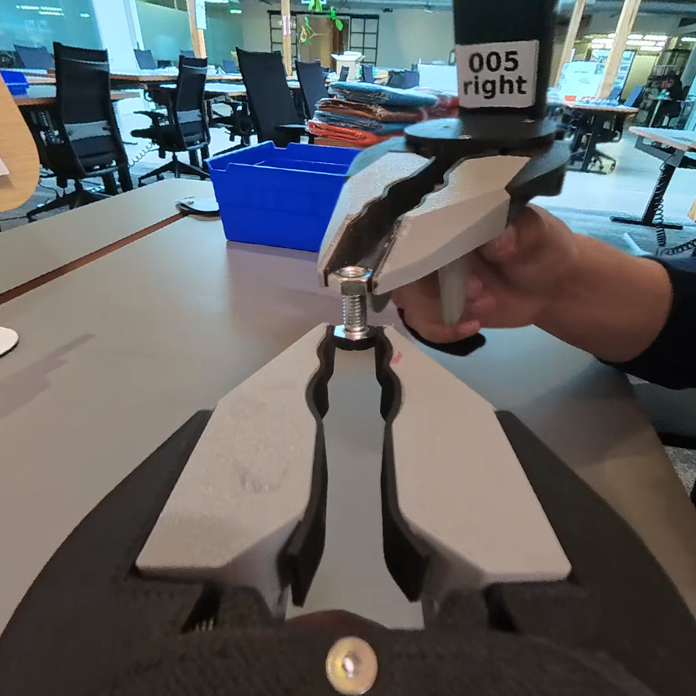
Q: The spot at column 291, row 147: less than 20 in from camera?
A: No
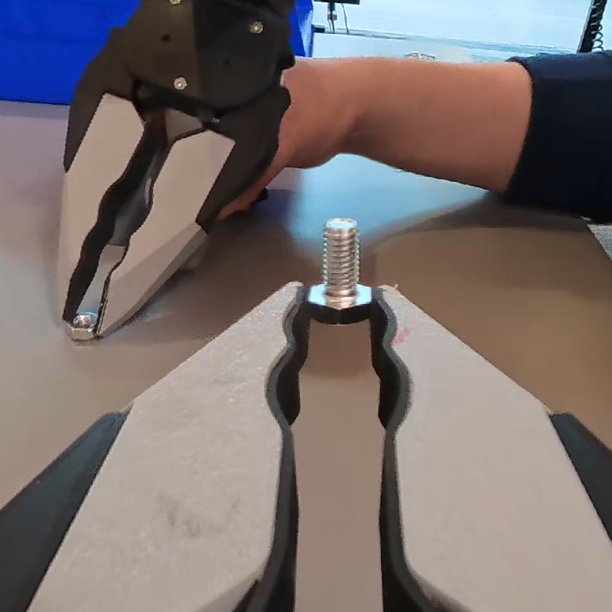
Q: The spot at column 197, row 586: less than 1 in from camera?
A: No
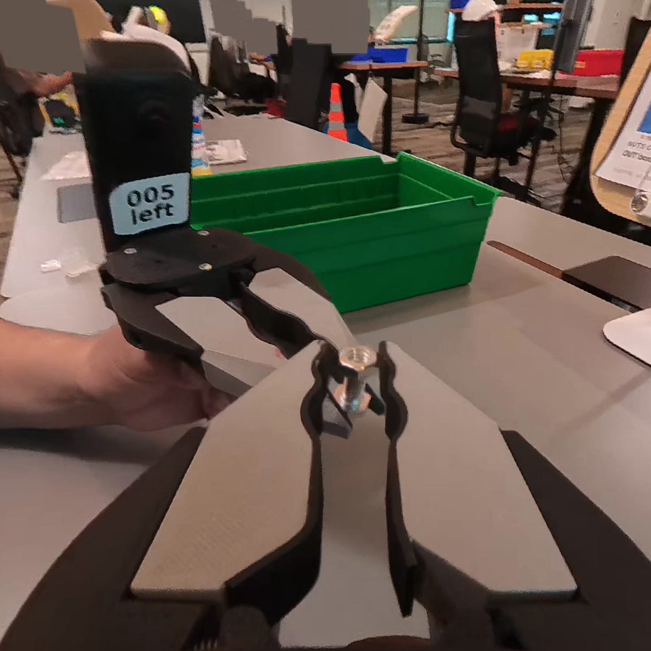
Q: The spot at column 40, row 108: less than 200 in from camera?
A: Yes
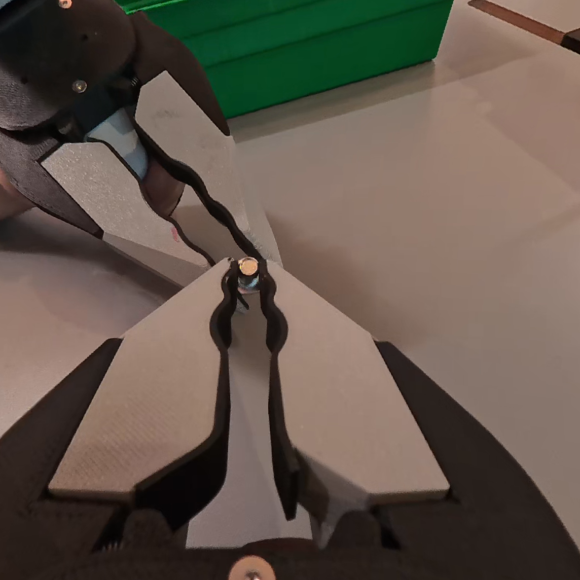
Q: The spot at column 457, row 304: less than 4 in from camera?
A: No
